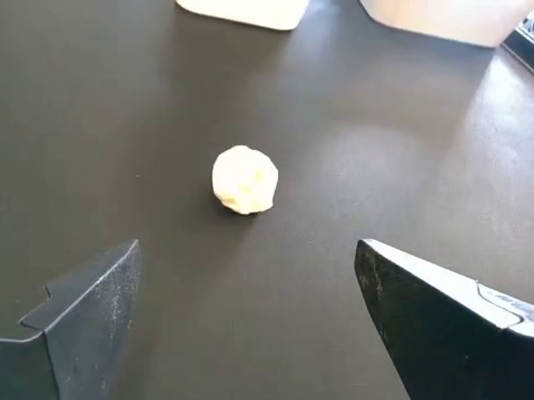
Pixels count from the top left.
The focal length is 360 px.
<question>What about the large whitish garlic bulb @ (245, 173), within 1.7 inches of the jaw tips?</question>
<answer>No.</answer>
